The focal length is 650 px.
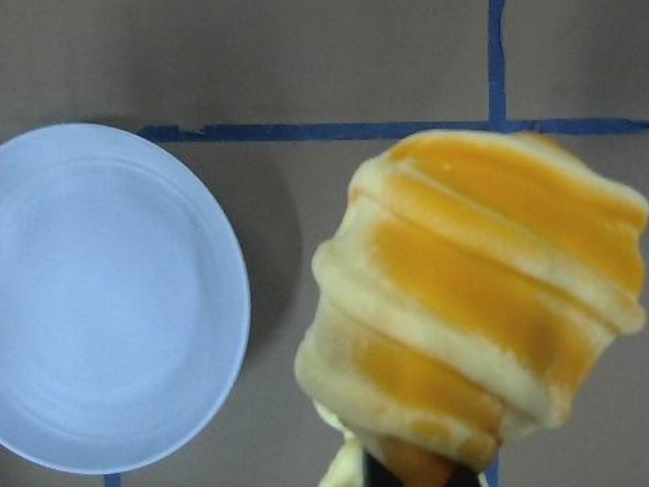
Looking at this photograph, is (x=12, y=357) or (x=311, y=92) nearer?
(x=311, y=92)

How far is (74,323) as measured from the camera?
423mm

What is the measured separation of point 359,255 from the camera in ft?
0.410

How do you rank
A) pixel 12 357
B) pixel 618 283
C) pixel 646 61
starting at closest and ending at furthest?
pixel 618 283, pixel 646 61, pixel 12 357

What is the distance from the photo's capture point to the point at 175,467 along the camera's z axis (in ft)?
1.447

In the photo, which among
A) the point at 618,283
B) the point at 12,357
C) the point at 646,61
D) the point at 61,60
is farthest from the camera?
the point at 12,357

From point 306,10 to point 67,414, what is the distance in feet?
0.952

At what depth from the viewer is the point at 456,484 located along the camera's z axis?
129 millimetres

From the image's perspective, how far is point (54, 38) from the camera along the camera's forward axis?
394 millimetres

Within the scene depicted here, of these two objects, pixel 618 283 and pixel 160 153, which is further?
pixel 160 153

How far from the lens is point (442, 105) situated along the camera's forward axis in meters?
0.385

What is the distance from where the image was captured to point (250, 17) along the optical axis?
0.383 meters

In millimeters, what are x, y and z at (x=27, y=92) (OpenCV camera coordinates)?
(-177, -90, 401)

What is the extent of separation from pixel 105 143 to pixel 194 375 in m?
0.150

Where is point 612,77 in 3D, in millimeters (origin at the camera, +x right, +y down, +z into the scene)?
(171, -99, 375)

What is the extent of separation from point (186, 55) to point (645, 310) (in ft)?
1.053

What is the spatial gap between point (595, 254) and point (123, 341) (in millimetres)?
355

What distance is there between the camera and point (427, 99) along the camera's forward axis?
38.5cm

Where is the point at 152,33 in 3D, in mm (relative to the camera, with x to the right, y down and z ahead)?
(-101, -124, 389)

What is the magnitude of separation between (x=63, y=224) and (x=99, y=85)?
87 mm

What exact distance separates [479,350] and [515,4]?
0.311 metres

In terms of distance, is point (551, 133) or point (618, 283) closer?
point (618, 283)

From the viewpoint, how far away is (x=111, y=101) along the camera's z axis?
399 mm
